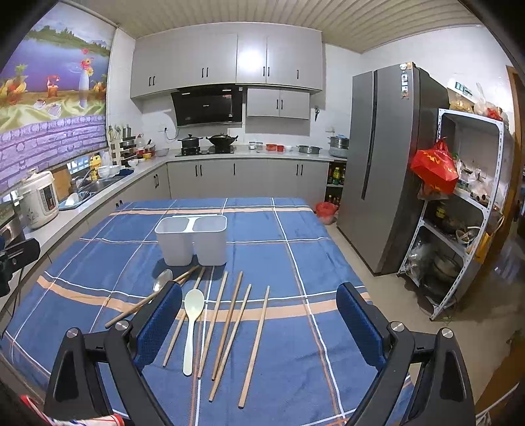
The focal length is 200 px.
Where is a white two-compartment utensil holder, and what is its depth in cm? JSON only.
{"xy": [181, 235], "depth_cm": 38.6}
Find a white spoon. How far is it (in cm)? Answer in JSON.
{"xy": [194, 302], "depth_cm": 32.7}
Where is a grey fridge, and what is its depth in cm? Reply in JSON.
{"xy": [396, 101], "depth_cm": 100.5}
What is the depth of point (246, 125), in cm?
250.3
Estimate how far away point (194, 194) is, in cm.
235.4
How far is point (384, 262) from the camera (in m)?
1.45
